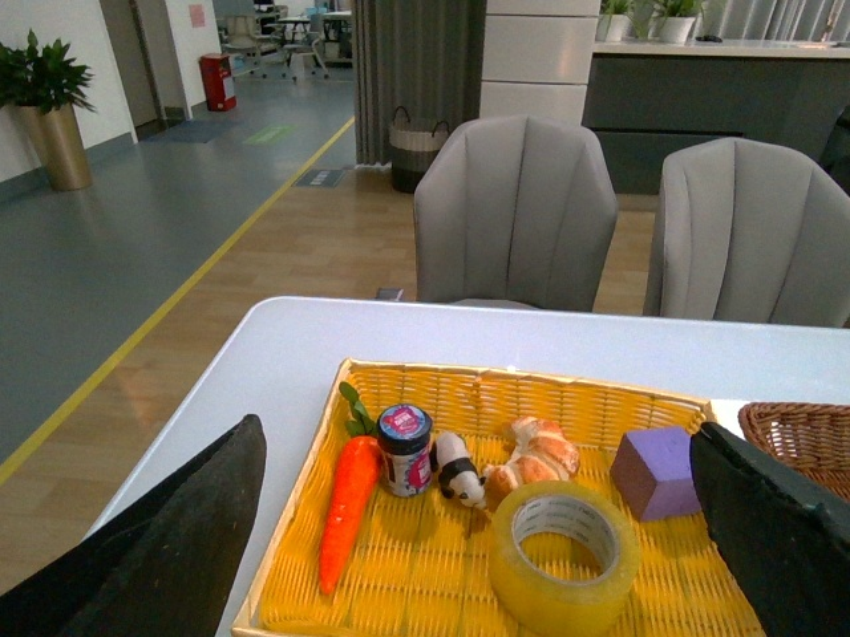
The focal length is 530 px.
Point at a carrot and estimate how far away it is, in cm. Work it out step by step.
Location: (359, 465)
Edge pixels: (327, 594), (366, 436)
Size in pixels = √((366 - 327)² + (594 - 436)²) = 163 px
Actual size ≈ 13.9 cm
Depth = focal length · actual size / size in pixels = 530 · 13.9 / 163 = 45.2 cm
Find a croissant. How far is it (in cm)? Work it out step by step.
Location: (545, 454)
Edge pixels: (484, 474), (566, 439)
Size in pixels = √((566 - 484)² + (474 - 439)²) = 89 px
Actual size ≈ 8.3 cm
Depth = focal length · actual size / size in pixels = 530 · 8.3 / 89 = 49.4 cm
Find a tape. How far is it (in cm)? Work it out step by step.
Location: (550, 604)
Edge pixels: (490, 553), (638, 565)
Size in pixels = √((638 - 490)² + (565 - 553)²) = 148 px
Actual size ≈ 10.9 cm
Depth = focal length · actual size / size in pixels = 530 · 10.9 / 148 = 39.0 cm
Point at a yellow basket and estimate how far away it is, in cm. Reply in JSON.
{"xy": [415, 580], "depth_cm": 42.9}
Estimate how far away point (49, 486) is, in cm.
142.3
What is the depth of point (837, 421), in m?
0.523
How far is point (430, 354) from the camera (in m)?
0.727
